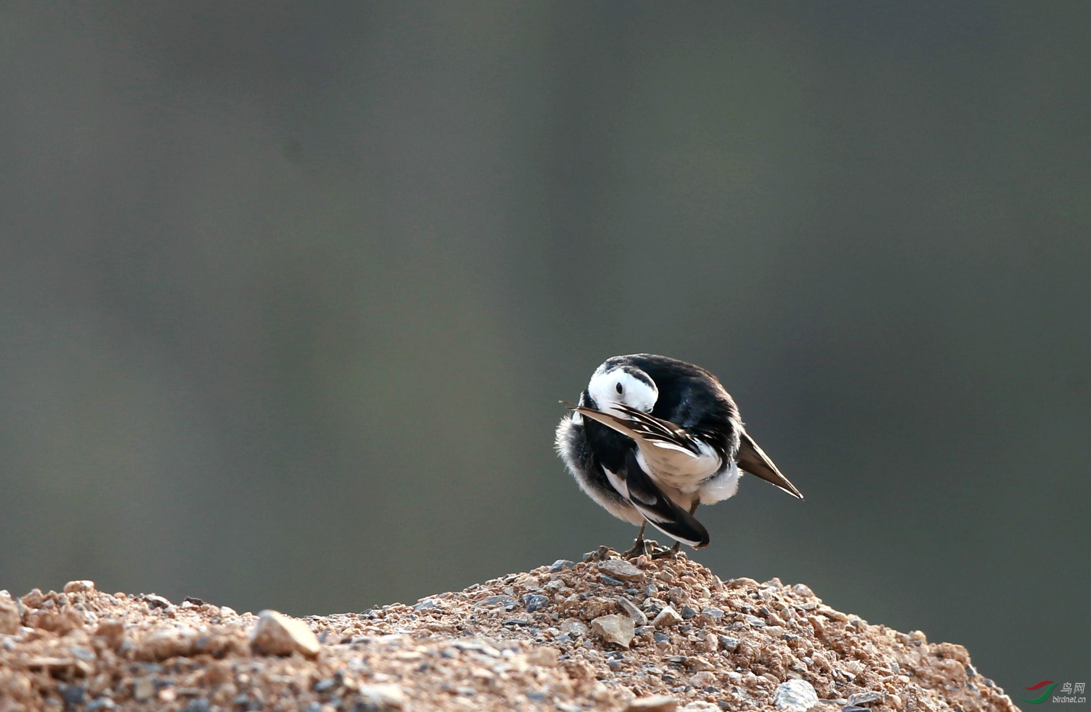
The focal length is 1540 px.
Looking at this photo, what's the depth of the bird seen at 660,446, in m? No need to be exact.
0.65
